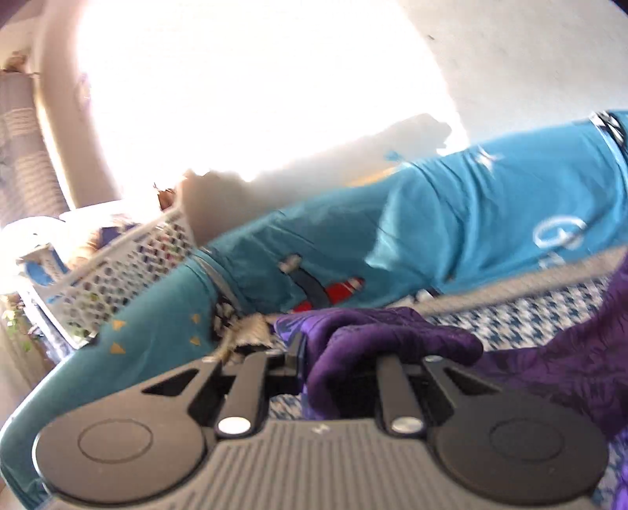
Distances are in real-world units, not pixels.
Give an estimate of the distance between the spot at column 377, row 172 and the spot at column 205, row 389. A rough figure will do.
They're about 44 centimetres apart.
Quick one: depth of the spot at column 523, row 218? A rough figure will do.
Somewhere near 29 centimetres.
I need the actual distance from the spot at column 523, row 218 to the spot at column 138, row 228, not the on-screen one. A rough figure will do.
approx 63 centimetres
what is distance of the spot at column 377, row 172 to the camera
A rough figure will do.
Around 45 centimetres.
Can you tell how far the spot at column 143, row 281 is from the camera? A rough figure will do.
It's 49 centimetres away.
Determine the distance from the spot at column 189, row 256 to the spot at column 435, row 215. A rough figure will do.
Close to 50 centimetres.
